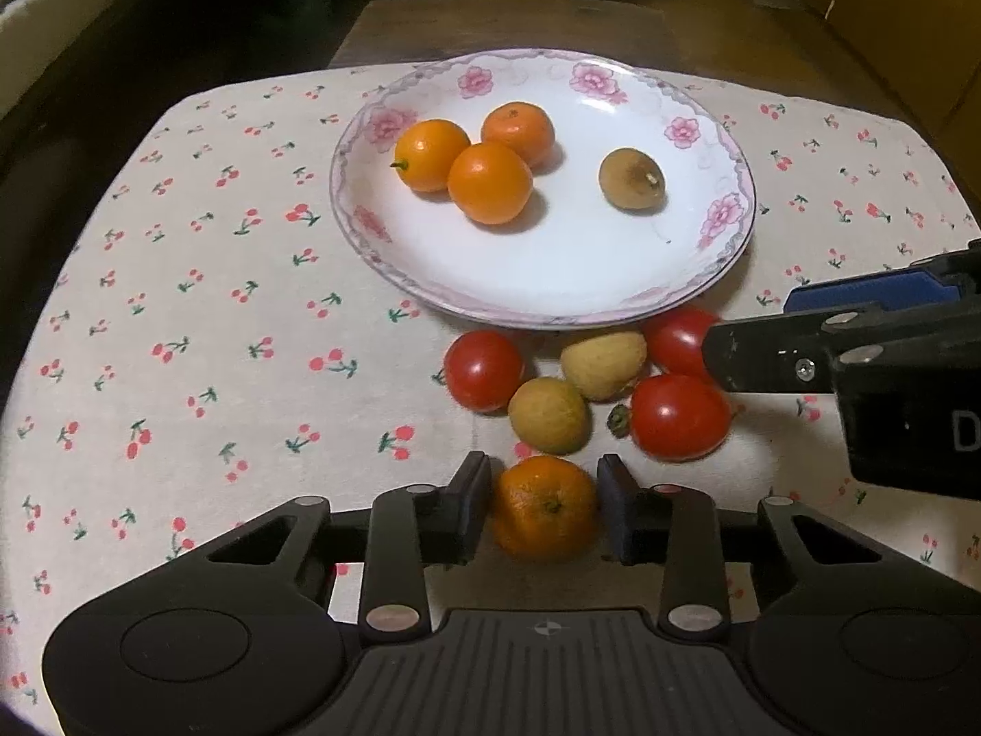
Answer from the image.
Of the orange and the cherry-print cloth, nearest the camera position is the orange.
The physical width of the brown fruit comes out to 2.9 cm.
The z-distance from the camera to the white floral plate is 21.1 cm.
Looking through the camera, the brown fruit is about 21.3 cm away.
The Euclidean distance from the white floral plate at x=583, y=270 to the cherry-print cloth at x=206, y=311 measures 16.8 cm.
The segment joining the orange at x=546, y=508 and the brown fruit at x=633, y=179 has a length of 14.4 cm.
